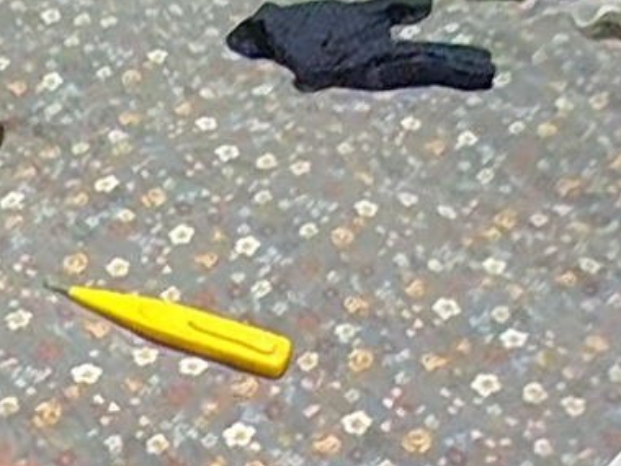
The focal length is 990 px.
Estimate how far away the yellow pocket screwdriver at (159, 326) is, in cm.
47.8
